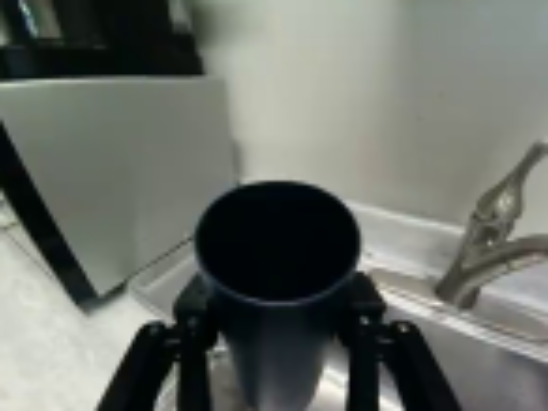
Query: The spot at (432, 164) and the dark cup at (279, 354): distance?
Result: 42.9 cm
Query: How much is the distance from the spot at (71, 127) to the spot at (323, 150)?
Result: 41.2 cm
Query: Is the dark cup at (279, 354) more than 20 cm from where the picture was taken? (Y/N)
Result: N
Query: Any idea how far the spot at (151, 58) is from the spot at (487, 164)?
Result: 57.3 cm
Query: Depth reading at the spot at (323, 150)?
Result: 49.3 cm
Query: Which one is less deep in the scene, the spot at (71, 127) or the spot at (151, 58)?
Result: the spot at (71, 127)
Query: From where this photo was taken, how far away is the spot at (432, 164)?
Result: 40.0 cm
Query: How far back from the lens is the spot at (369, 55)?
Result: 39.1 cm
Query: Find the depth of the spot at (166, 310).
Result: 35.2 cm
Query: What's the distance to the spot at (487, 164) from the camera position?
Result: 36.0 cm
